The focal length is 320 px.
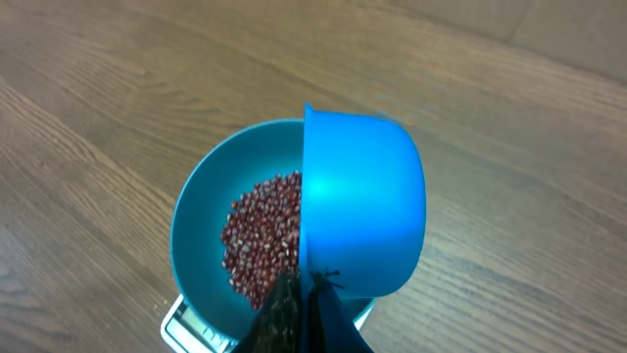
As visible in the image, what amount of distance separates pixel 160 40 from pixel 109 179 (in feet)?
0.725

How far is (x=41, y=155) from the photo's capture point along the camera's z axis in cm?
41.3

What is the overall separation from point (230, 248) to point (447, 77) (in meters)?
0.311

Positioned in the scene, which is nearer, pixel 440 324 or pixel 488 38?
pixel 440 324

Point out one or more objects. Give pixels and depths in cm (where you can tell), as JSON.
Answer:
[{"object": "bowl", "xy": [201, 221], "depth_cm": 26.9}, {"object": "scoop", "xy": [362, 200]}]

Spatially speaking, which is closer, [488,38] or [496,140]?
[496,140]

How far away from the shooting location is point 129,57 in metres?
0.461

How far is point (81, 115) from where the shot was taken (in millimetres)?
430

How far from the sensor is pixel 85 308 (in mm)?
328

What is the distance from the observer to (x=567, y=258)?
0.945 ft

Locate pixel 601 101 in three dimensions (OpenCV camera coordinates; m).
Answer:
(0.315, -0.080, 0.342)

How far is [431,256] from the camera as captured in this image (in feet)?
0.998

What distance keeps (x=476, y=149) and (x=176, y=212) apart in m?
0.302

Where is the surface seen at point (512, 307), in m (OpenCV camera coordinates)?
(0.179, 0.117, 0.279)

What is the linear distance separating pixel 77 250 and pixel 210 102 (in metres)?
0.229

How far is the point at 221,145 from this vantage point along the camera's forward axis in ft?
0.850

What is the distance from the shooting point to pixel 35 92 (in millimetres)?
458
